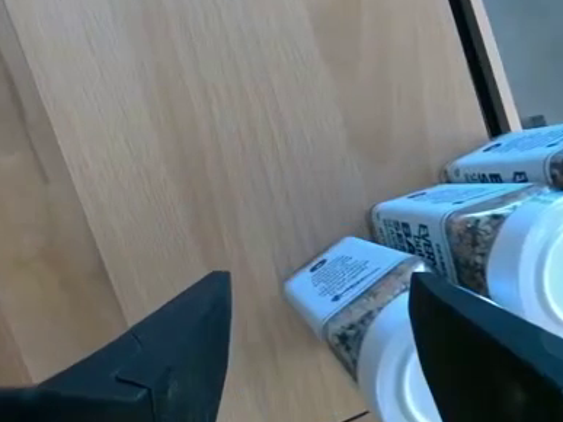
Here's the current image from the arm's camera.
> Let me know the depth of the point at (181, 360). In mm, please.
Around 68 millimetres.
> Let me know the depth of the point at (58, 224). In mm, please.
Around 245 millimetres.
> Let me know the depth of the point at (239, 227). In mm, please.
Around 217 millimetres.
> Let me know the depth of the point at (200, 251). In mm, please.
Around 214 millimetres.
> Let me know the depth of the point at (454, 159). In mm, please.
Around 231 millimetres.
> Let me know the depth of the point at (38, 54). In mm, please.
Around 199 millimetres.
